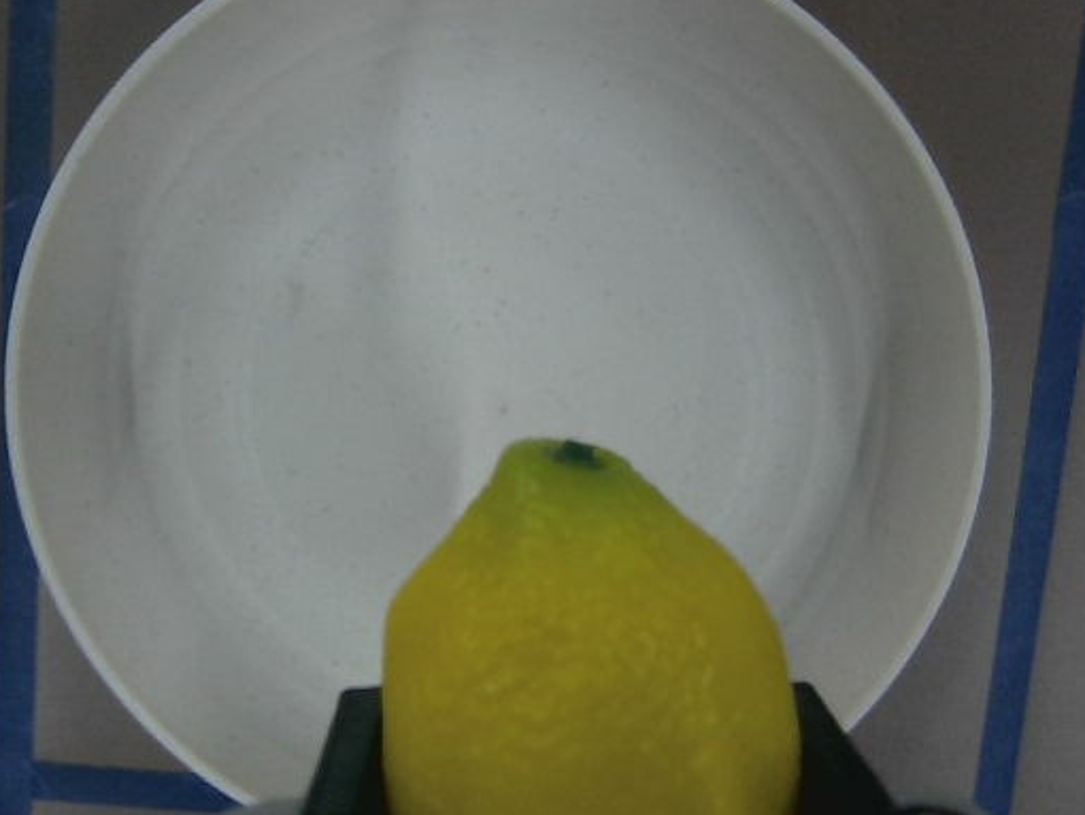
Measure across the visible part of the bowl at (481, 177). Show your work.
True span ≈ 19.3 cm
Edge pixels: (6, 395), (975, 275)
Span in pixels = √((975 - 6)² + (395 - 275)²) = 976 px
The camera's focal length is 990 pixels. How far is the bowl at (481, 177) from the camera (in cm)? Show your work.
Distance from the camera = focal length × true span / span in pixels = 990 × 19.3 / 976 = 19.6 cm
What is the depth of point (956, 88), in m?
0.219
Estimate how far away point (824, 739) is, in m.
0.133
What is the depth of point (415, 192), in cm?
21.5
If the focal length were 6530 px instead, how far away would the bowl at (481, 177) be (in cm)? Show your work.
Distance from the camera = focal length × true span / span in pixels = 6530 × 19.3 / 976 = 129.1 cm
